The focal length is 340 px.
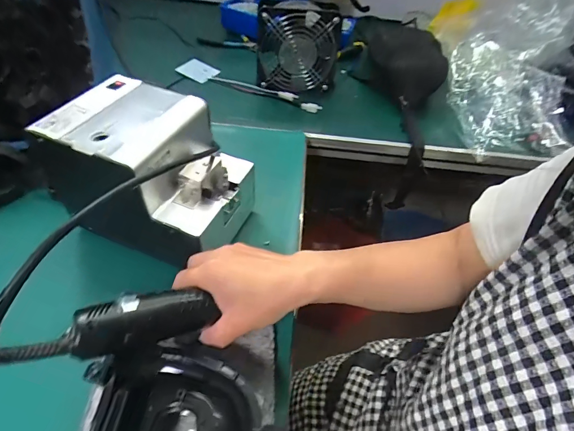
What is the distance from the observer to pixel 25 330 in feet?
1.320

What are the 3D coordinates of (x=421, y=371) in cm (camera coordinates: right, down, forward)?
(13.7, 15.9, 35.0)

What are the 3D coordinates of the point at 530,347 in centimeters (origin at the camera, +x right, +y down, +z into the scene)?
(15.4, 8.3, 21.7)

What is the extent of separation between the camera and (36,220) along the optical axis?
17.03 inches

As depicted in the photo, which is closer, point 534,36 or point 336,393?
point 336,393

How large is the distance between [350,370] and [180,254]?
12.03 inches

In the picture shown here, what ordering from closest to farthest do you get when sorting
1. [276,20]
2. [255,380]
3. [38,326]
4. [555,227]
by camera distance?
[555,227] → [255,380] → [38,326] → [276,20]

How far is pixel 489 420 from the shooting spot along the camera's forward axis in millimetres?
229

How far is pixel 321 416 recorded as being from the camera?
48.7 centimetres

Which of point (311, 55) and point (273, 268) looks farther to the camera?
point (311, 55)

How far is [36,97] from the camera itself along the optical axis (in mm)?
477

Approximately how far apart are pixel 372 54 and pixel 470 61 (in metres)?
0.234

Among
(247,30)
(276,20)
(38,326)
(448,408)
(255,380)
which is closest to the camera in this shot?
(448,408)

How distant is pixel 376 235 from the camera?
1.204 meters

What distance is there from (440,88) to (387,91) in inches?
4.97

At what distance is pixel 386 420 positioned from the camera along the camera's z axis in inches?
15.05

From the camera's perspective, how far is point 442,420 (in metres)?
0.266

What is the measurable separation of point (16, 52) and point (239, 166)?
0.367 meters

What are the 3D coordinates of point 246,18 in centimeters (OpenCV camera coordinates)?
(-9.7, -47.5, 82.9)

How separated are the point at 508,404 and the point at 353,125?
1.728ft

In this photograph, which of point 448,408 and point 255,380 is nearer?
point 448,408

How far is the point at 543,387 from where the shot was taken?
0.207 meters

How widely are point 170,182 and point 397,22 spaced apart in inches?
36.43
